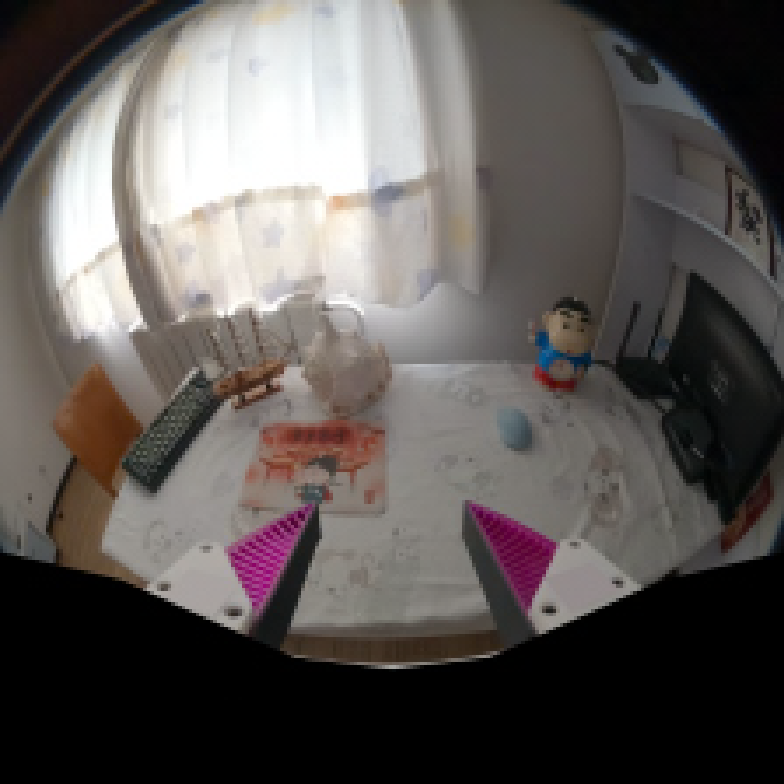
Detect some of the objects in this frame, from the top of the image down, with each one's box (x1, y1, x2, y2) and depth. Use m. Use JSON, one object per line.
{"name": "cartoon boy figurine", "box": [528, 298, 595, 396], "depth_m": 0.562}
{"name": "wooden model ship", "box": [206, 312, 287, 410], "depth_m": 0.623}
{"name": "black keyboard", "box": [122, 371, 224, 494], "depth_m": 0.606}
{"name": "blue egg-shaped object", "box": [497, 410, 532, 452], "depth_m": 0.559}
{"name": "red cartoon placemat", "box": [238, 420, 385, 514], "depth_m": 0.533}
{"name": "cartoon boy figurine", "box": [294, 455, 340, 504], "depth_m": 0.514}

